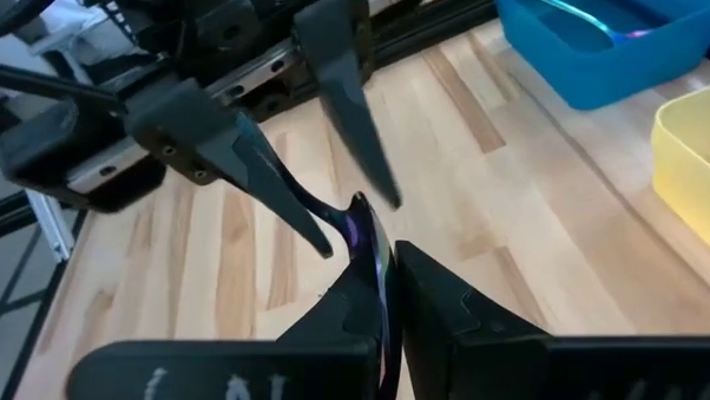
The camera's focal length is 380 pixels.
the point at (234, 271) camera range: 15.0 in
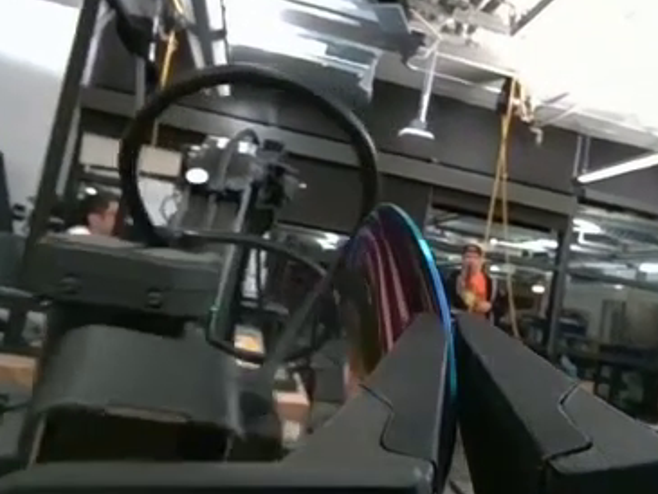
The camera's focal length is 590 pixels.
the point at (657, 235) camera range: 198.3 in
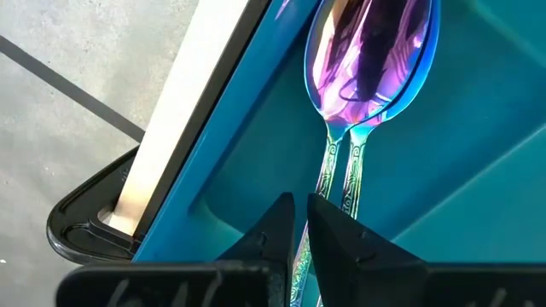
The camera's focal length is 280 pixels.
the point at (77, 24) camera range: 38.7 in
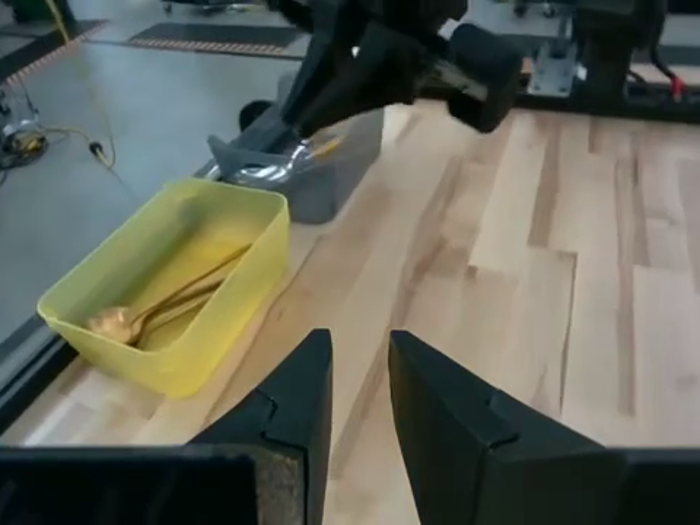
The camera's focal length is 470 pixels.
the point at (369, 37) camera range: 10.9 in
